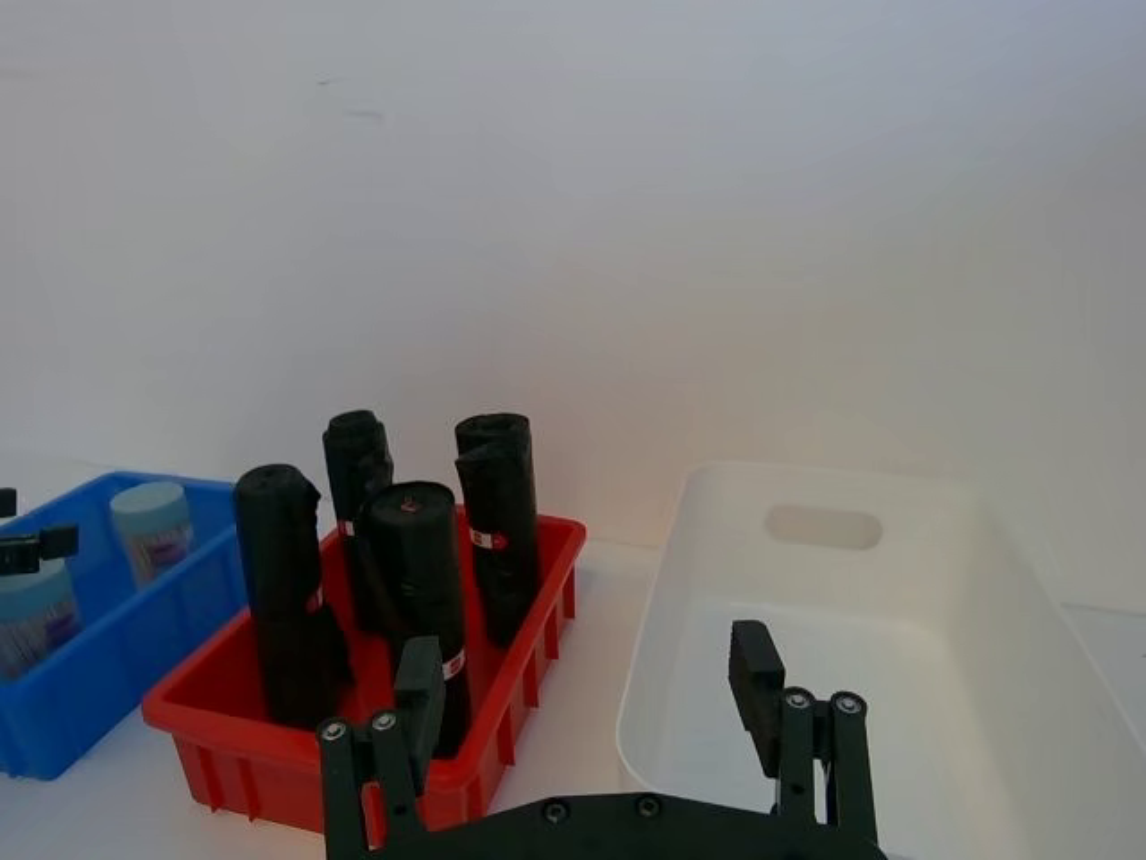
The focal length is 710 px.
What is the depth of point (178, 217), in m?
0.616
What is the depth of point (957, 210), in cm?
44.8
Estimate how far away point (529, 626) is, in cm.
40.6
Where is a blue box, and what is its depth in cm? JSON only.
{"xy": [68, 699], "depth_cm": 38.6}
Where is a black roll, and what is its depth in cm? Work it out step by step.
Location: (495, 447)
Edges: (471, 532), (535, 527)
Size in pixels = sqrt((535 - 471)^2 + (532 - 527)^2) = 64 px
Actual size ≈ 4.1 cm
Distance = focal length * actual size / size in pixels = 710 * 4.1 / 64 = 45.5 cm
